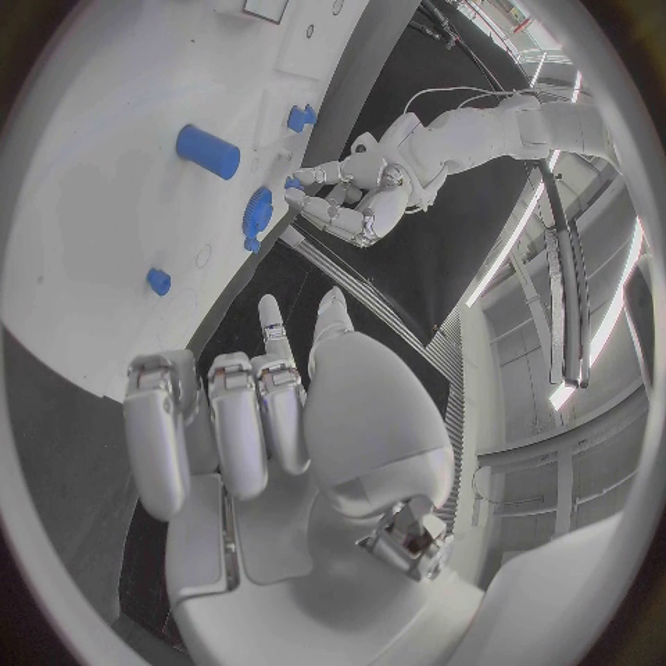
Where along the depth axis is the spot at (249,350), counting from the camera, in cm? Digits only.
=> 72.6
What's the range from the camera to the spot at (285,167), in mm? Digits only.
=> 251
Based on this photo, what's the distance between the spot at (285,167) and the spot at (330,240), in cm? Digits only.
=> 87.1
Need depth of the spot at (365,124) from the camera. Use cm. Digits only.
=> 58.4
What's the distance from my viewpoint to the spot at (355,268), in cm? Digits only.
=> 114.9
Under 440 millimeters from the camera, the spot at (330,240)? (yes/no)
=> no
